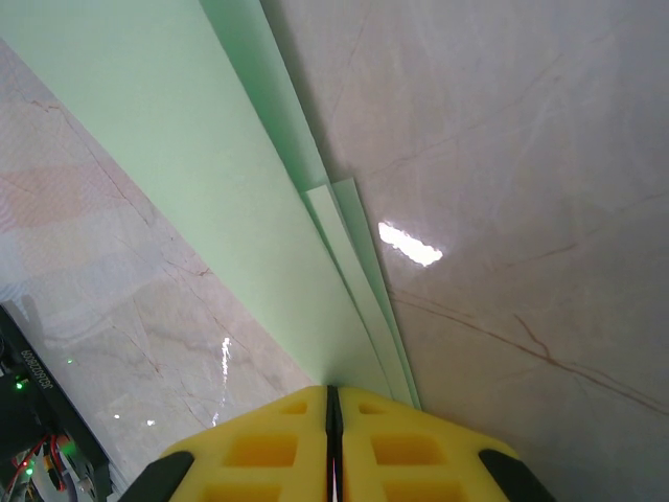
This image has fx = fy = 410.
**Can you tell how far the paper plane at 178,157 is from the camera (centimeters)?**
That's 10.3cm.

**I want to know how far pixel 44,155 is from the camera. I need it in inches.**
Approximately 6.7in.

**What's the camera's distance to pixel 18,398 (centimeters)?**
I'd estimate 31.1cm.

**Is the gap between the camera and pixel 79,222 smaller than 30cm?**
Yes.

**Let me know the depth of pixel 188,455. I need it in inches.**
It's 2.4in away.

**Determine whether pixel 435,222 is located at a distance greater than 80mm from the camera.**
No.

